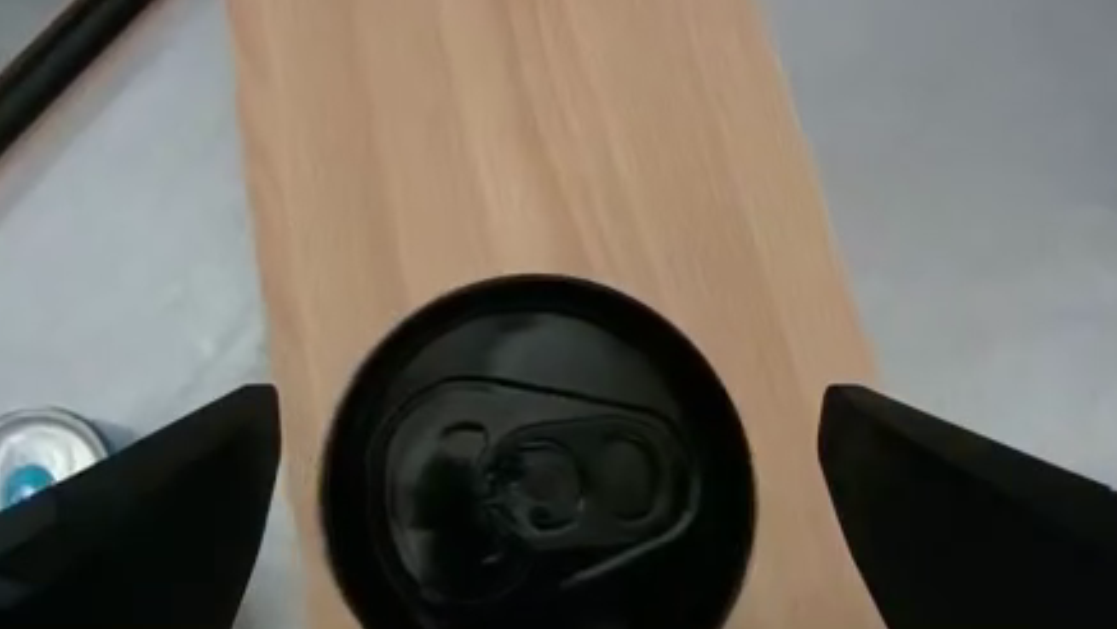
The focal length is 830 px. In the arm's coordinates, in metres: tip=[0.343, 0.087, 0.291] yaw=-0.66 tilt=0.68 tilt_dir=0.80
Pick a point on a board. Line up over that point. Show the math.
Board: pixel (515, 98)
Where the gripper would land: (432, 516)
Error right in the picture: about 0.018 m
Error up in the picture: about 0.135 m
Picture right, in the arm's axes = (cos(yaw), sin(yaw)) = (cos(-0.66), sin(-0.66)) = (0.790, -0.613)
Picture up, in the arm's axes = (-sin(yaw), cos(yaw)) = (0.613, 0.790)
Move = error right * picture right + error up * picture up = 0.018 * (0.790, -0.613) + 0.135 * (0.613, 0.790) = (0.097, 0.096) m
New position = tip + move = (0.343, 0.087) + (0.097, 0.096) = (0.440, 0.183) m
Distance to move = sqrt(0.097^2 + 0.096^2) = 0.136 m
Lined up to begin with (within 0.02 m)? 0.136 >= 0.02, so no
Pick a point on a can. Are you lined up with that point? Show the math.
Can: pixel (42, 443)
Where the gripper would land: (432, 516)
Error right in the picture: about -0.129 m
Error up in the picture: about 0.015 m
Picture right, in the arm's axes = (cos(yaw), sin(yaw)) = (cos(-0.66), sin(-0.66)) = (0.790, -0.613)
Picture up, in the arm's axes = (-sin(yaw), cos(yaw)) = (0.613, 0.790)
Move = error right * picture right + error up * picture up = -0.129 * (0.790, -0.613) + 0.015 * (0.613, 0.790) = (-0.093, 0.091) m
New position = tip + move = (0.343, 0.087) + (-0.093, 0.091) = (0.250, 0.178) m
Distance to move = sqrt((-0.093)^2 + 0.091^2) = 0.130 m
Lined up (within 0.02 m)? 0.130 >= 0.02, so no
